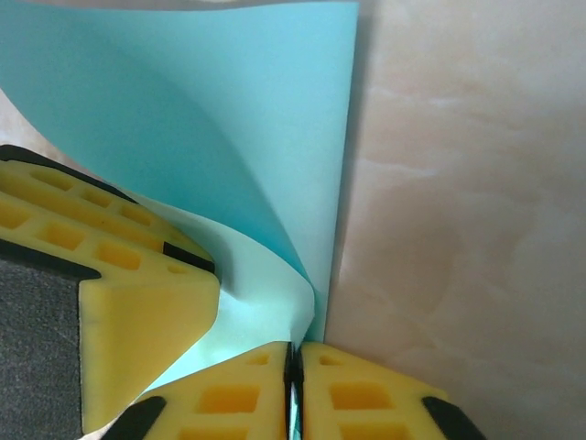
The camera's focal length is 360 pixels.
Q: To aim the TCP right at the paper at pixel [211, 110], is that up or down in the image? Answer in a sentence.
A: For pointing at the paper at pixel [211, 110], the required shift in the wrist image is up.
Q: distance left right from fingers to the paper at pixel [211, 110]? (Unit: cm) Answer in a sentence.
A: The lateral shift required before the jaws line up with the paper at pixel [211, 110] is 2.1 cm to the left.
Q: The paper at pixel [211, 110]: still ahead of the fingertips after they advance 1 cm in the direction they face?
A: Yes.
